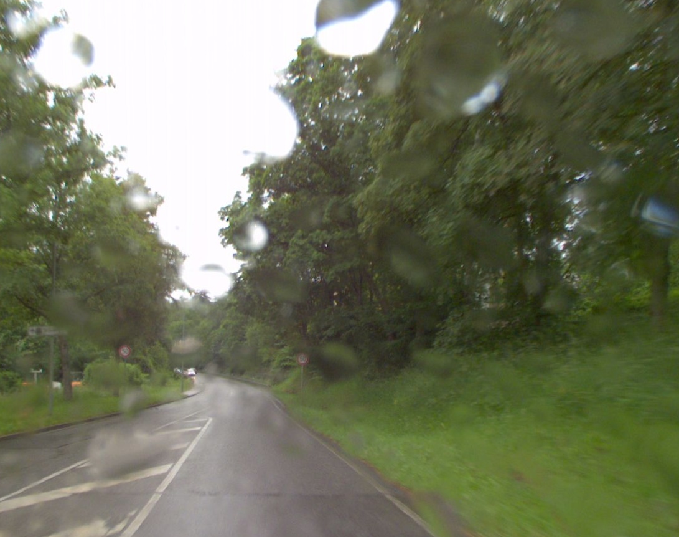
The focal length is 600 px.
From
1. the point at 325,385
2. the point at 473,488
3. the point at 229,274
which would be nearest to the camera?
the point at 473,488

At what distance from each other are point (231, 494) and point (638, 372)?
692cm

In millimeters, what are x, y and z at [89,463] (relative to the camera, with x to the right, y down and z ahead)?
(-4442, 3363, 9781)

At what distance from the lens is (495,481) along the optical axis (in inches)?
299

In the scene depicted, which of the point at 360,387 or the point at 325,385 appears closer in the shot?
the point at 360,387

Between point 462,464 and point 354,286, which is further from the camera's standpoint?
point 354,286

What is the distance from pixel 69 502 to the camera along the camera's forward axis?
657 cm

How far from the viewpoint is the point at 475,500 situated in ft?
20.4

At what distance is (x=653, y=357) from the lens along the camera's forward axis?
10.8 meters

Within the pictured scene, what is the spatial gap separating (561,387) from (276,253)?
18.3 meters

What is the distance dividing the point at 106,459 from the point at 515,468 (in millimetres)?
6892

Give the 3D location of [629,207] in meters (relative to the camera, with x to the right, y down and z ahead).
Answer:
(4.46, -0.84, 10.81)

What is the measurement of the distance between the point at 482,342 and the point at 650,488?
12.4m

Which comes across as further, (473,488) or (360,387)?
(360,387)

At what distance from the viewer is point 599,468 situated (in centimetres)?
765

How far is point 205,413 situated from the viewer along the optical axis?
24.8m

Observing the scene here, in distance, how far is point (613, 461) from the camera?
305 inches

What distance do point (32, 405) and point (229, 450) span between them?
1532 cm

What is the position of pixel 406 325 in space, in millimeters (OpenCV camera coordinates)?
(2962, 2755, 29413)

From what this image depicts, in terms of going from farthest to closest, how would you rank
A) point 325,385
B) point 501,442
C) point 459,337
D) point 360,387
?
1. point 325,385
2. point 360,387
3. point 459,337
4. point 501,442

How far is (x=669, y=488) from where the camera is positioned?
6354mm

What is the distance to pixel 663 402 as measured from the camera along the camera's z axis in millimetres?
8865

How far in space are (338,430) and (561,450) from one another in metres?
7.50
